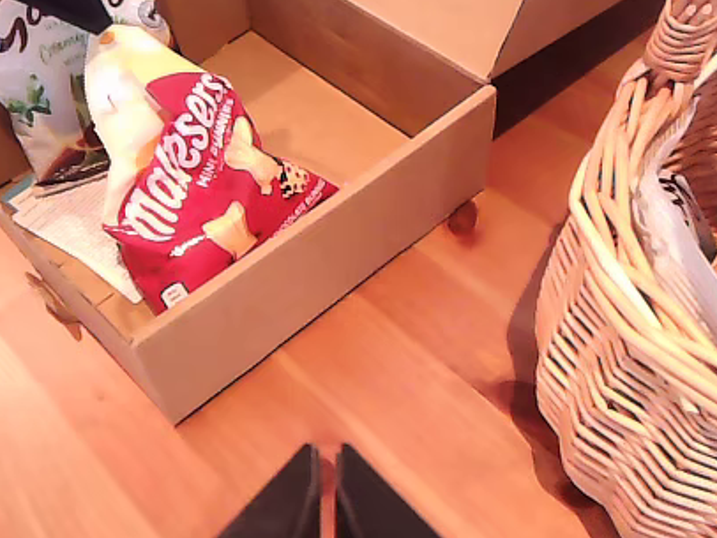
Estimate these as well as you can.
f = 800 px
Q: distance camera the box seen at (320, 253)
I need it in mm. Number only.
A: 348
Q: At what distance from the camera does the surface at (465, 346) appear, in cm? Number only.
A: 37.3
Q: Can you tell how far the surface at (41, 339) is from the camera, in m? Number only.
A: 0.386
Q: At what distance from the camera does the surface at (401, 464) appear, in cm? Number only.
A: 33.7
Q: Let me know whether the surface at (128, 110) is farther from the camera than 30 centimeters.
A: yes
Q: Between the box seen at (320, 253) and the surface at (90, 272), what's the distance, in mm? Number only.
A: 137
